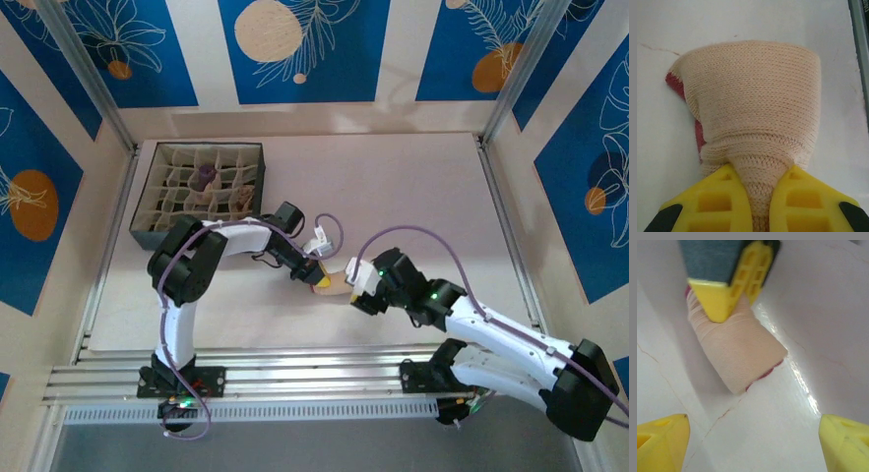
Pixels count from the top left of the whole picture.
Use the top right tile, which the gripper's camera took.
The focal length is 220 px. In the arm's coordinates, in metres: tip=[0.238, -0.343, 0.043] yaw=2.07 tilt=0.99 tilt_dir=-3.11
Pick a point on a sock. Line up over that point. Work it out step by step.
Sock: pixel (754, 99)
Spot straight below the gripper: (760, 179)
Error right in the image: about -0.014 m
Error up in the image: about 0.029 m
Image right, in the arm's axes = (cos(yaw), sin(yaw)) = (cos(2.07), sin(2.07)) = (-0.479, 0.878)
Image up, in the arm's axes = (-sin(yaw), cos(yaw)) = (-0.878, -0.479)
Move = error right * image right + error up * image up = -0.014 * (-0.479, 0.878) + 0.029 * (-0.878, -0.479) = (-0.019, -0.026) m
Goal = tip + move = (0.238, -0.343) + (-0.019, -0.026) = (0.219, -0.369) m
Distance to move = sqrt((-0.019)^2 + (-0.026)^2) = 0.032 m
Lined up already (within 0.02 m)? 0.032 >= 0.02, so no
